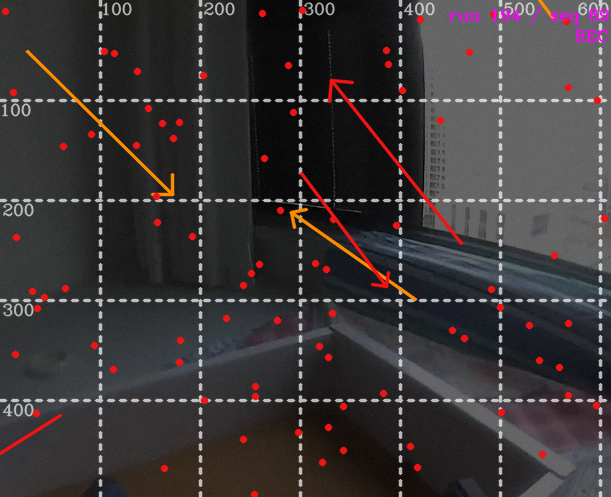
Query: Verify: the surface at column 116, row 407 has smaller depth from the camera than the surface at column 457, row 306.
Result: Yes.
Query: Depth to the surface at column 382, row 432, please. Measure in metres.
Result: Maybe 0.413 metres.
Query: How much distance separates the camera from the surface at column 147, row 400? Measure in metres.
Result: It's 0.390 metres away.
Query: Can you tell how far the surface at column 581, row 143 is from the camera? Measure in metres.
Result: 0.637 metres.
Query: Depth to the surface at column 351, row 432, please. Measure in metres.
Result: That's 0.434 metres.
